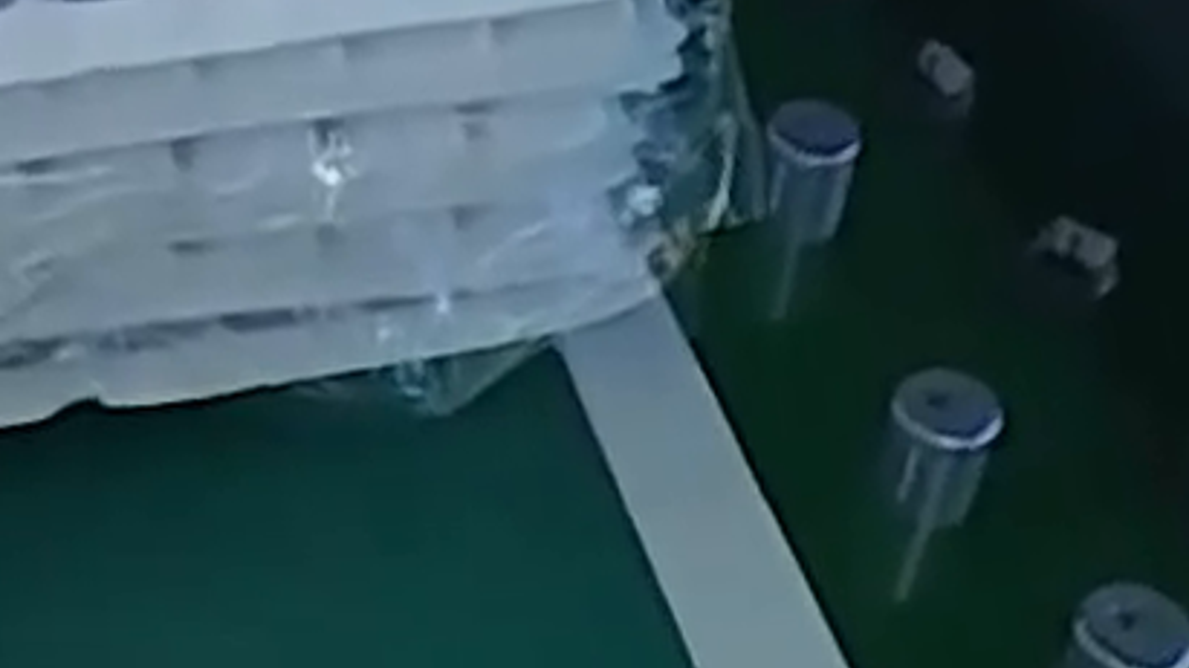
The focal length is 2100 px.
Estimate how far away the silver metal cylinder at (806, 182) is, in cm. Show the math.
Edge pixels: (812, 99), (812, 247)
True span ≈ 5.1 cm
Span in the image = 247 − 99 = 148 px
Depth = focal length × true span / span in the image = 2100 × 5.1 / 148 = 72.4 cm
